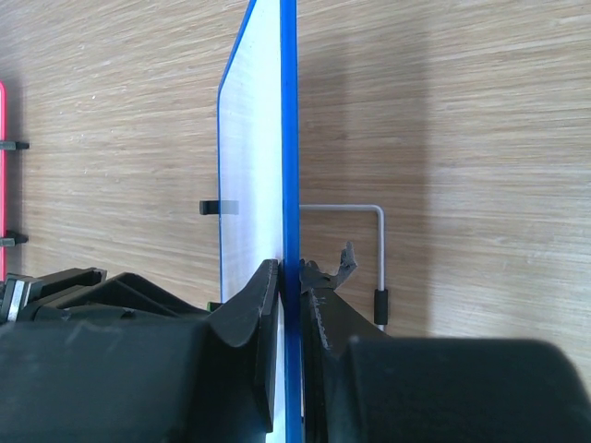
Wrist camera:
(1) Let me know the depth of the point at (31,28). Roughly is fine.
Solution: It's 21 inches away.
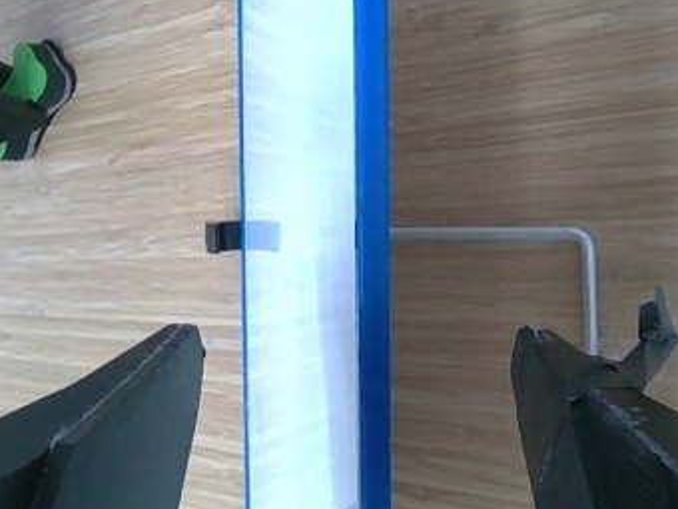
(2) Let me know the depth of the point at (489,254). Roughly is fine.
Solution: It's 11 inches away.
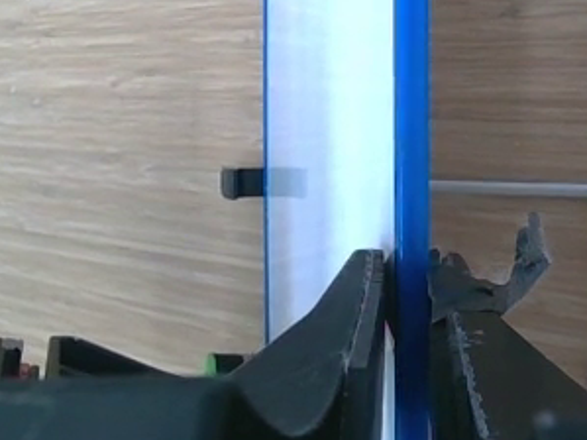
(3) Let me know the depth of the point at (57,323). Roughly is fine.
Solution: It's 19 inches away.
